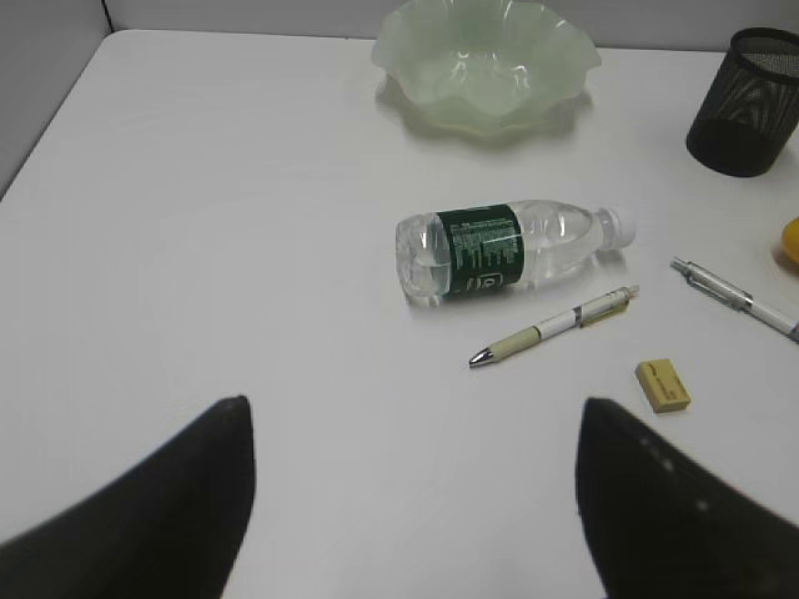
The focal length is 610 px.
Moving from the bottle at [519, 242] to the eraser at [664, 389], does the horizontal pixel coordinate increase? yes
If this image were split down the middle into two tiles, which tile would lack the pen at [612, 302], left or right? left
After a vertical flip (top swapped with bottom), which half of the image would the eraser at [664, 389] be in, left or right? right
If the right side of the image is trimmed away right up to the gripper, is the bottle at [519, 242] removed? yes
